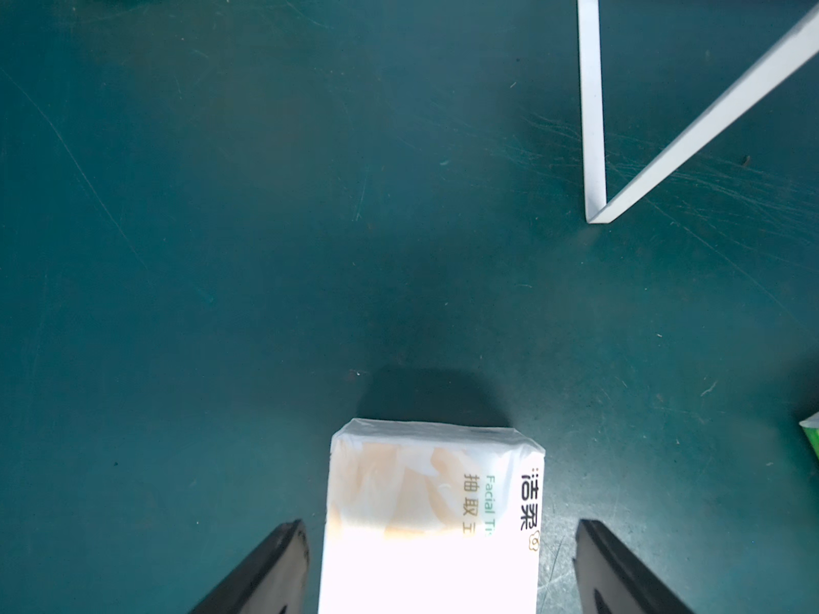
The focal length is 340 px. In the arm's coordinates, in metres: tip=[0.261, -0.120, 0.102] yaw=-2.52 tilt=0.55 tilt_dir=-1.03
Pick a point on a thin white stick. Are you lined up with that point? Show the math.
Thin white stick: pixel (785, 65)
Spot straight below the gripper: (437, 471)
Offset right in the image ~ 0.083 m
Offset up in the image ~ 0.109 m
Image right, in the arm's axes = (cos(yaw), sin(yaw)) = (cos(-2.52), sin(-2.52)) = (-0.813, -0.582)
Image up, in the arm's axes = (-sin(yaw), cos(yaw)) = (0.582, -0.813)
Move = offset right * image right + offset up * image up = 0.083 * (-0.813, -0.582) + 0.109 * (0.582, -0.813) = (-0.004, -0.137) m
New position = tip + move = (0.261, -0.120) + (-0.004, -0.137) = (0.257, -0.257) m
Length of the move = sqrt((-0.004)**2 + (-0.137)**2) = 0.137 m
Lined up (within 0.02 m)? 0.137 >= 0.02, so no
